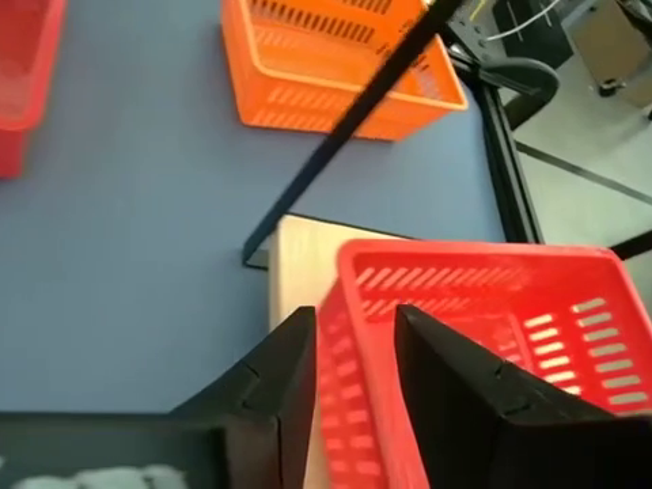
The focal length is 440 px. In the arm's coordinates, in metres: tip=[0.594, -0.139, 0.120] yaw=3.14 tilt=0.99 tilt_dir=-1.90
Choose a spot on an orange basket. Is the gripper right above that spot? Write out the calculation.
Orange basket: pixel (307, 46)
Going straight down, the gripper lands at: (222, 409)
Gap right in the picture ≈ 0.031 m
Gap up in the picture ≈ 0.261 m
Picture right, in the arm's axes = (cos(yaw), sin(yaw)) = (cos(3.14), sin(3.14)) = (-1.000, 0.002)
Picture up, in the arm's axes = (-sin(yaw), cos(yaw)) = (-0.002, -1.000)
Move = gap right × picture right + gap up × picture up = 0.031 × (-1.000, 0.002) + 0.261 × (-0.002, -1.000) = (-0.032, -0.261) m
Goal = tip + move = (0.594, -0.139) + (-0.032, -0.261) = (0.562, -0.400) m
Length of the move = √((-0.032)² + (-0.261)²) = 0.263 m
Lined up (within 0.02 m)? 0.263 ≥ 0.02, so no
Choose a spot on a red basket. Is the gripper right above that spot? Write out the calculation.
Red basket: pixel (544, 303)
Going straight down, the gripper lands at: (222, 409)
Gap right in the picture ≈ 0.143 m
Gap up in the picture ≈ 0.052 m
Picture right, in the arm's axes = (cos(yaw), sin(yaw)) = (cos(3.14), sin(3.14)) = (-1.000, 0.002)
Picture up, in the arm's axes = (-sin(yaw), cos(yaw)) = (-0.002, -1.000)
Move = gap right × picture right + gap up × picture up = 0.143 × (-1.000, 0.002) + 0.052 × (-0.002, -1.000) = (-0.143, -0.052) m
Goal = tip + move = (0.594, -0.139) + (-0.143, -0.052) = (0.451, -0.191) m
Length of the move = √((-0.143)² + (-0.052)²) = 0.152 m
Lined up (within 0.02 m)? 0.152 ≥ 0.02, so no
